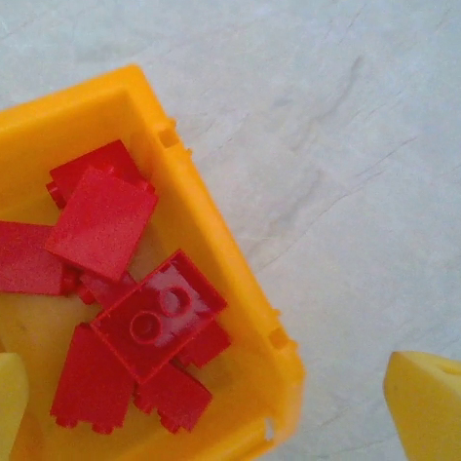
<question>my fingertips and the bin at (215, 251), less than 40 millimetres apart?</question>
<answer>No.</answer>
